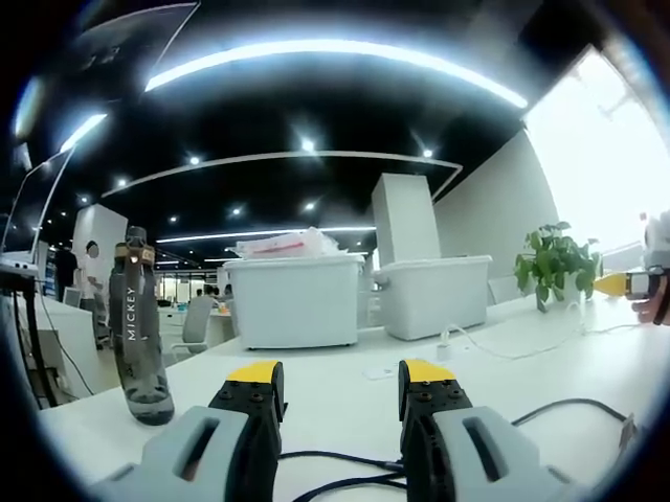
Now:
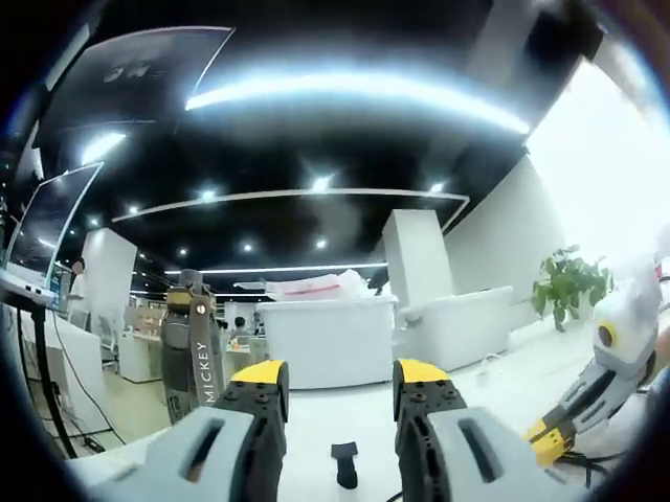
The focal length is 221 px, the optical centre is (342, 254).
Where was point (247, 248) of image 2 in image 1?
[236, 212]
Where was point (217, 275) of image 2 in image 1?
[208, 240]
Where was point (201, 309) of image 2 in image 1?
[137, 258]
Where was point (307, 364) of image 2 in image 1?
[272, 323]
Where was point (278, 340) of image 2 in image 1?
[246, 299]
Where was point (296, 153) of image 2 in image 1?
[278, 116]
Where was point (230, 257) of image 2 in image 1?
[221, 222]
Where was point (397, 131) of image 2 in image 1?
[386, 95]
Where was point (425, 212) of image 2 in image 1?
[415, 178]
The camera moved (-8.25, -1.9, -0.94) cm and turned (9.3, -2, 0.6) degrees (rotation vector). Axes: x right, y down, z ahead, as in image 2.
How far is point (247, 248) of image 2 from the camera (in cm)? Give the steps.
In image 1: (236, 212)
Lens distortion: too large to triangulate
Estimated depth ~ 438.1 cm
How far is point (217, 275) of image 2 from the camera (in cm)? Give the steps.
In image 1: (208, 240)
Lens distortion: too large to triangulate
Estimated depth ~ 521.7 cm
